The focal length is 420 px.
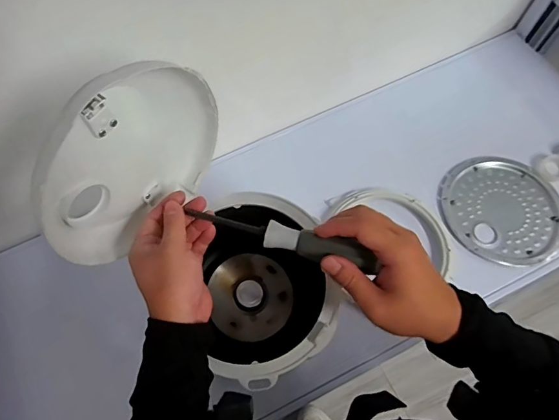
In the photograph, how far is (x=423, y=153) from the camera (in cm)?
85.3

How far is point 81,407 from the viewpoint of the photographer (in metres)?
0.64

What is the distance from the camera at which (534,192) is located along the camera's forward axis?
0.73 metres

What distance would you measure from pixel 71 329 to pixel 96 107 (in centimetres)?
48.1

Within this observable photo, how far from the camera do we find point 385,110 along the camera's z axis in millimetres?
849

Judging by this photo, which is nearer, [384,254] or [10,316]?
[384,254]

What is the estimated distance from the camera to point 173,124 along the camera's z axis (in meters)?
0.43

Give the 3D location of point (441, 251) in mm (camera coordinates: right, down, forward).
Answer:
(251, 63, 691)

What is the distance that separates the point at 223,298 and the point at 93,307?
283 mm

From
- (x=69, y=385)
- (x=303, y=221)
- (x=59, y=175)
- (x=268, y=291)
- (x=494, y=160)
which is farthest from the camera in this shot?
(x=494, y=160)

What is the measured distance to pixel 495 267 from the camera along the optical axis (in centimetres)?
68.1

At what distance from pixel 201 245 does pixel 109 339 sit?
36.6 centimetres

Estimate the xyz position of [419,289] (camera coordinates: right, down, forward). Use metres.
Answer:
(0.118, 0.067, 0.376)

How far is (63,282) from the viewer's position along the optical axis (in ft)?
2.22

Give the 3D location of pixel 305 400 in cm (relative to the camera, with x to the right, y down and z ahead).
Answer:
(4.3, 33.6, 77.6)

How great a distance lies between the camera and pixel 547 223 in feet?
2.34

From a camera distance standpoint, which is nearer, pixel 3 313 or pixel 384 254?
pixel 384 254

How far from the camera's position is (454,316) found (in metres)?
0.39

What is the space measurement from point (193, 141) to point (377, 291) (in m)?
0.25

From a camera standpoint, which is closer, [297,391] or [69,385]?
[69,385]

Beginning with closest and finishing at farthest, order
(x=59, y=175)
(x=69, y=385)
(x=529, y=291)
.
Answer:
(x=59, y=175), (x=69, y=385), (x=529, y=291)

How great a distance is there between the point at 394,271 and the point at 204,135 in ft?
0.80

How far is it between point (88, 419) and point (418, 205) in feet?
2.00
